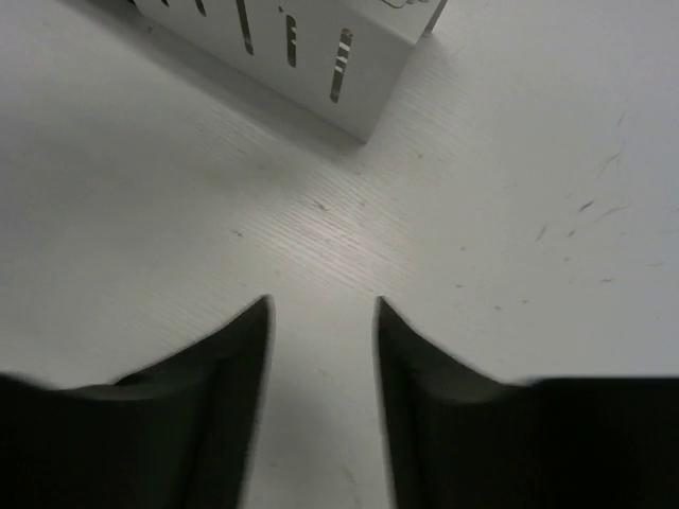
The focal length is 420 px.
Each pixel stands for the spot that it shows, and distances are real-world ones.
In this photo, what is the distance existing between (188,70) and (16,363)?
0.759 feet

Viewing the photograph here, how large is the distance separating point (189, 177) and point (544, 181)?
267 millimetres

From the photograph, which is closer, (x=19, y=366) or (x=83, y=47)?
(x=19, y=366)

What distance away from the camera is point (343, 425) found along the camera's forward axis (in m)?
0.29

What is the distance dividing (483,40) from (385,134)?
113mm

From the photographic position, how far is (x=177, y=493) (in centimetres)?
7.3

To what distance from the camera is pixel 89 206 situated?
0.28 m

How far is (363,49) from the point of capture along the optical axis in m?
0.20

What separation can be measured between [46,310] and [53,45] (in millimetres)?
185

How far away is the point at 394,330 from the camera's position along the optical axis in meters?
0.11

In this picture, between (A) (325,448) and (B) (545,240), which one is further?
(B) (545,240)

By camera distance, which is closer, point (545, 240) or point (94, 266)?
point (94, 266)

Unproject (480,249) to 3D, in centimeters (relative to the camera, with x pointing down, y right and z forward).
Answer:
(-0.8, 10.5, 31.1)

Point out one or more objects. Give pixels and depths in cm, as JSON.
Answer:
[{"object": "white end cup", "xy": [318, 63], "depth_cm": 23.6}]

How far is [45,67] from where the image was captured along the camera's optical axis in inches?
11.29

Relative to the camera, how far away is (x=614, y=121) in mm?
332

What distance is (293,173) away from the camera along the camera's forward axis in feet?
0.98

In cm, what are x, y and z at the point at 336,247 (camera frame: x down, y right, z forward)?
(-1.0, -0.2, 30.0)
